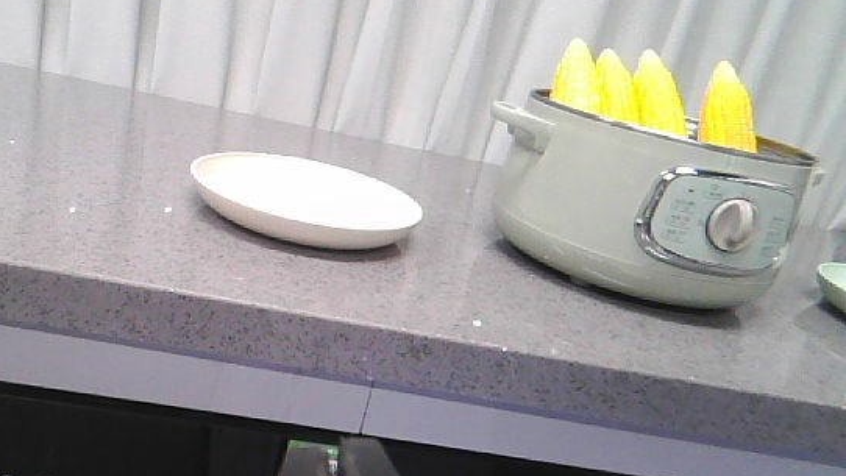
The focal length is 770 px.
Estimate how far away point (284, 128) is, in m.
1.027
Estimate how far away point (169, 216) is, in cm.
60.2
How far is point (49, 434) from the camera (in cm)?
52.0
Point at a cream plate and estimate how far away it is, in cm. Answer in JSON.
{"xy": [306, 198], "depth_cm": 69.5}
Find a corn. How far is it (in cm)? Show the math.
Position in the image: (651, 92)
Opposite edges: (633, 99), (680, 91)
Span in pixels = sqrt((680 - 633)^2 + (99 - 91)^2) = 48 px
True span ≈ 4.4 cm
Depth = focal length * true span / span in pixels = 770 * 4.4 / 48 = 70.6 cm
